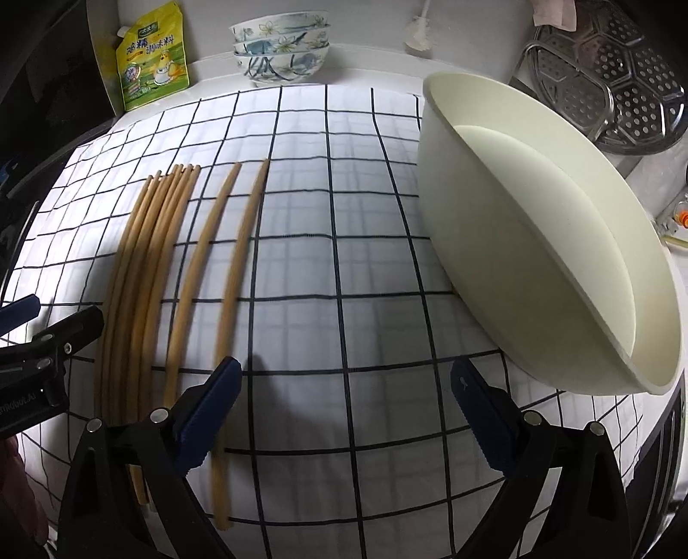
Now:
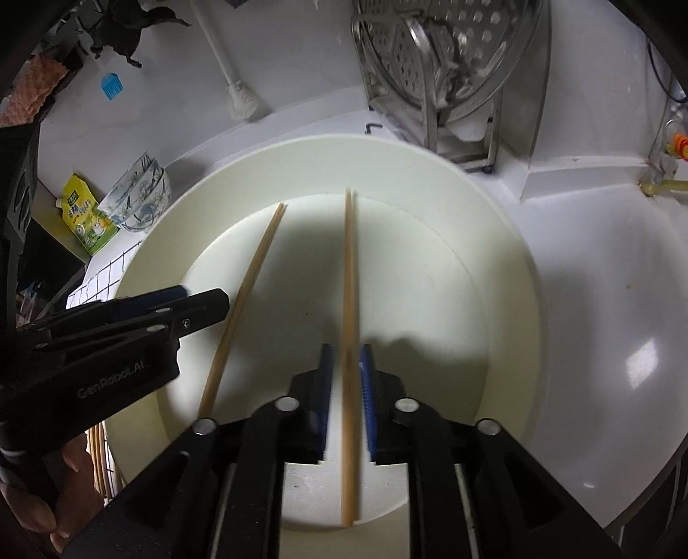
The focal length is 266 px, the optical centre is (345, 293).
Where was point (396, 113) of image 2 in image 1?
hidden
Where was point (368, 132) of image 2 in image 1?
hidden
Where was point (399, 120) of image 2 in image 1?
hidden
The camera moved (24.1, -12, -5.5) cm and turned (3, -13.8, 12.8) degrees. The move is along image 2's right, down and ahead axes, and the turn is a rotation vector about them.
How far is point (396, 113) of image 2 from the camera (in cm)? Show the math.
Same point in image 1: hidden, so can't triangulate
Depth by eye ≈ 29.1 cm
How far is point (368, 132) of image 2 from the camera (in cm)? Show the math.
Same point in image 1: hidden, so can't triangulate
Depth by eye ≈ 31.5 cm
